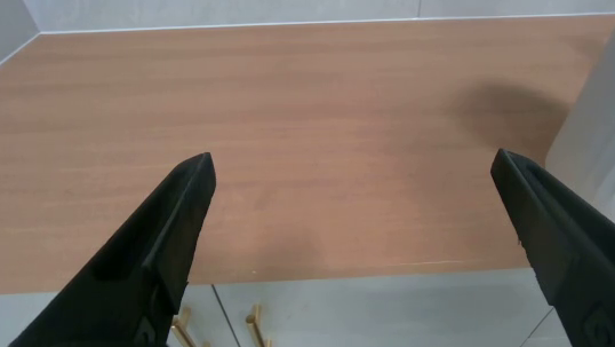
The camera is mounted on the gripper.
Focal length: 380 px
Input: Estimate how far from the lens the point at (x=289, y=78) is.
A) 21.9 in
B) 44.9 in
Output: A) 21.9 in
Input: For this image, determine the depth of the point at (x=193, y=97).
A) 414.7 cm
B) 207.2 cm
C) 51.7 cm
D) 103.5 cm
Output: C) 51.7 cm
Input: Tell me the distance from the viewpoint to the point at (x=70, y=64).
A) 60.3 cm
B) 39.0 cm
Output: A) 60.3 cm
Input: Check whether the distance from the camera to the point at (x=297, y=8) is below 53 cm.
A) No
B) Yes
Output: A) No
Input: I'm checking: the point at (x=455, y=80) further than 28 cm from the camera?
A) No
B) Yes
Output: B) Yes
